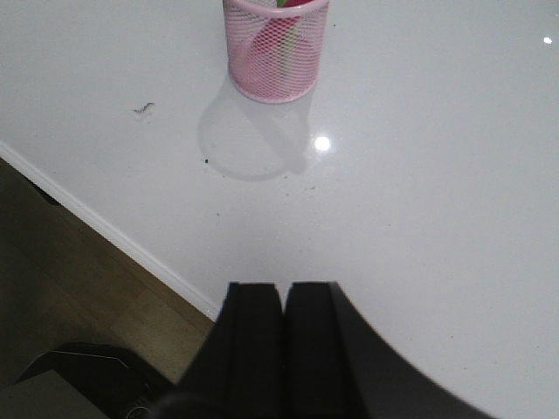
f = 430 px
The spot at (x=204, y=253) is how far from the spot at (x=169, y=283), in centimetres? 3.2 cm
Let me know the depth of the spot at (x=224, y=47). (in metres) 0.399 m
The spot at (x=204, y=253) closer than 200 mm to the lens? No
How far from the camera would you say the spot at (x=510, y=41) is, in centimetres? 41.0 cm
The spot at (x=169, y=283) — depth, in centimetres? 30.3 cm
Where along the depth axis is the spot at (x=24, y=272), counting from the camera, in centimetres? 108.9 cm
